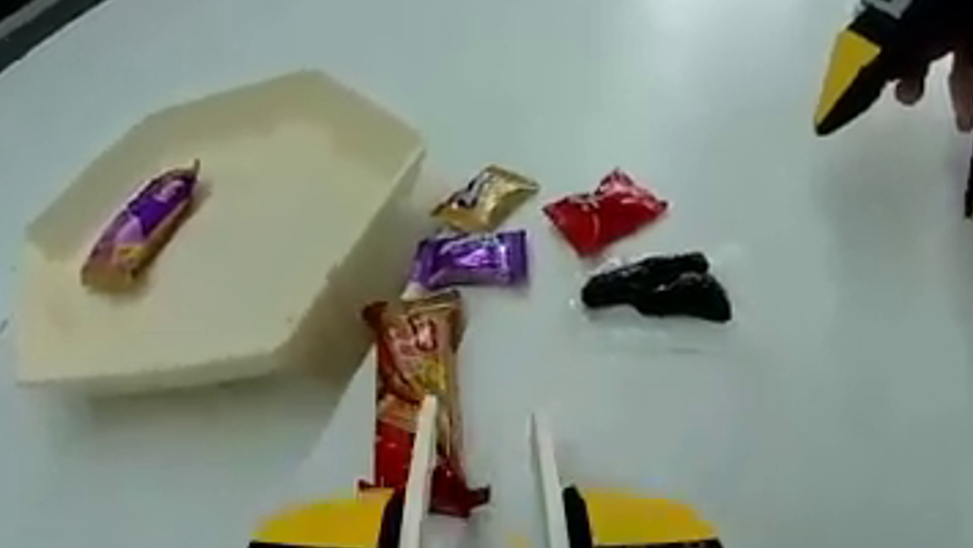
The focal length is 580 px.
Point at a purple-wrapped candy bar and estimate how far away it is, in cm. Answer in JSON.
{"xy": [141, 226], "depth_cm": 23.6}
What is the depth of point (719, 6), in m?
0.394
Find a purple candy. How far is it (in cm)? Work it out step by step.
Location: (470, 261)
Edge pixels: (413, 264), (528, 257)
Span in pixels = √((528 − 413)² + (264 − 257)²) = 115 px
Actual span ≈ 4.4 cm
Depth = focal length × actual span ÷ span in pixels = 580 × 4.4 ÷ 115 = 22.2 cm
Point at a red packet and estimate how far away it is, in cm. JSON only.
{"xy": [604, 212], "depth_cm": 22.8}
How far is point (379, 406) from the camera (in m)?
0.175
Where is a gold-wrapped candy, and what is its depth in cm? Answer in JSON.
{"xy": [483, 195], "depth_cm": 24.7}
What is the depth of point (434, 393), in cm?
17.4
